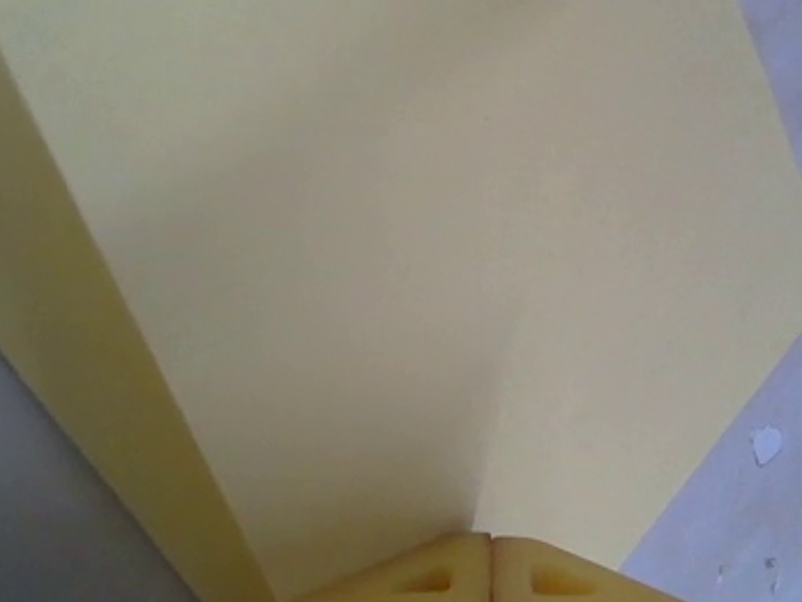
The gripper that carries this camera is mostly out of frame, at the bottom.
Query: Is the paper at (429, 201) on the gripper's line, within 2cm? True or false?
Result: False
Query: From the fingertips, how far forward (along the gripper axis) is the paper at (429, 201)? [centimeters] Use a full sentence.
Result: The paper at (429, 201) lies ahead of the gripper tips, along the gripper axis, by 1.4cm.
